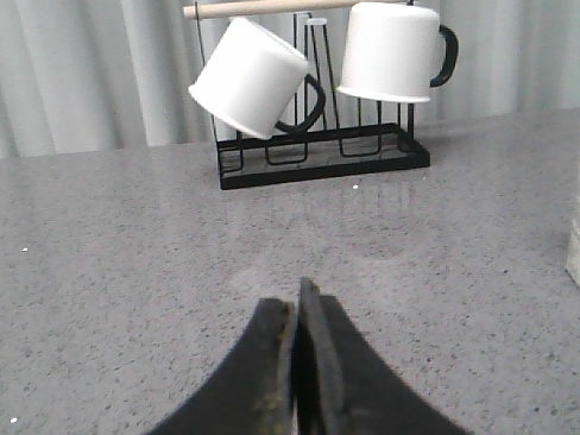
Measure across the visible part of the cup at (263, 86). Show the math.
Real span ≈ 8.9 cm
Edges: (237, 128), (290, 45)
Apparent span = √((290 − 237)² + (128 − 45)²) = 98 px
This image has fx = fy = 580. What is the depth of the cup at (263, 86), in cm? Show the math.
Depth = focal length × real span / apparent span = 580 × 8.9 / 98 = 52.7 cm
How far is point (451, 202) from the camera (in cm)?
54.0
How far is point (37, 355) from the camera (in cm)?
36.9
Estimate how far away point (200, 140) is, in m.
0.763
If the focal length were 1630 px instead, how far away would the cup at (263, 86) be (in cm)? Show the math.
Depth = focal length × real span / apparent span = 1630 × 8.9 / 98 = 148.0 cm
